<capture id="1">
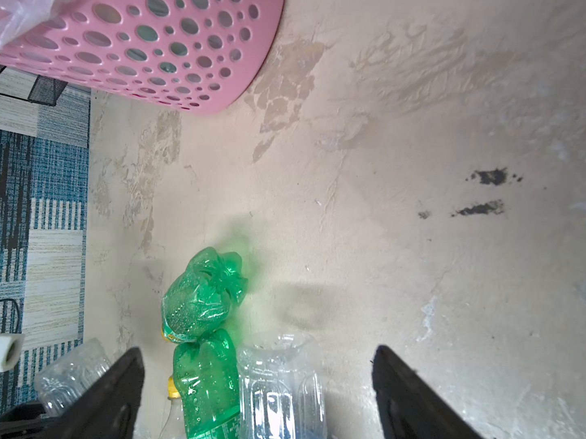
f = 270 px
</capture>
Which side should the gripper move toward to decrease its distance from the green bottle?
left
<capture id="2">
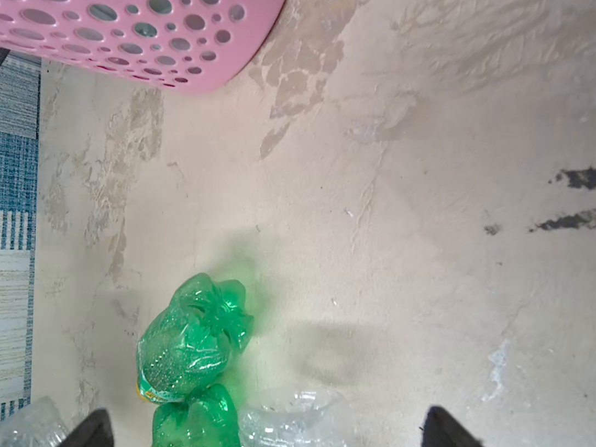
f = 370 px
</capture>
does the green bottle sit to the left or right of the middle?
left
